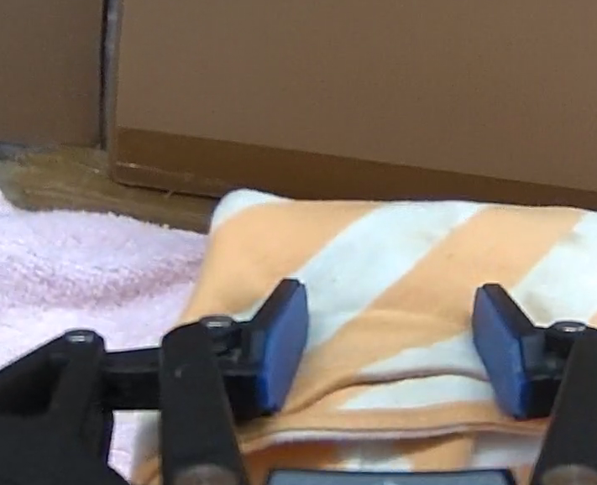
What's the distance to the spot at pixel (131, 327) from the camera position? Answer in a sentence.

Its depth is about 18.8 cm.

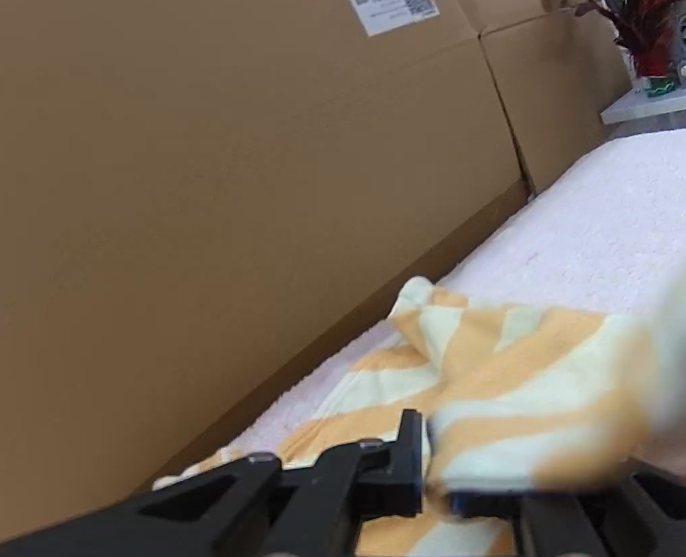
What's the distance to the spot at pixel (671, 62) from the camera position? Answer in a sentence.

Its depth is about 44.5 cm.

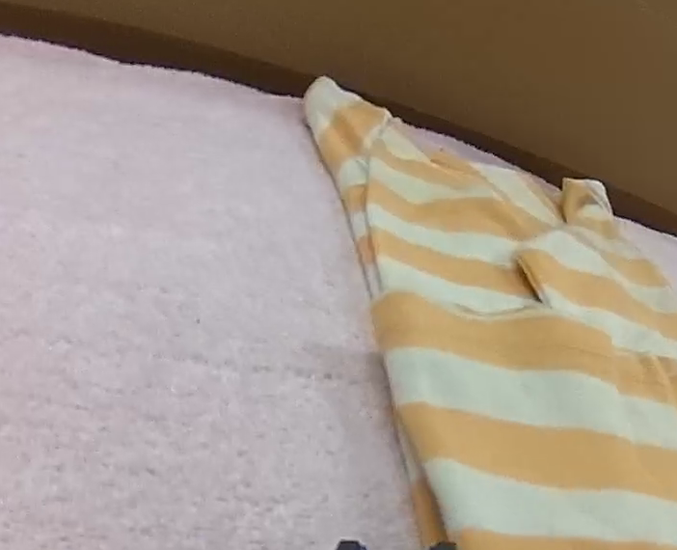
What's the distance to the spot at pixel (667, 499) from the camera position? Answer in a sentence.

Its depth is about 18.7 cm.

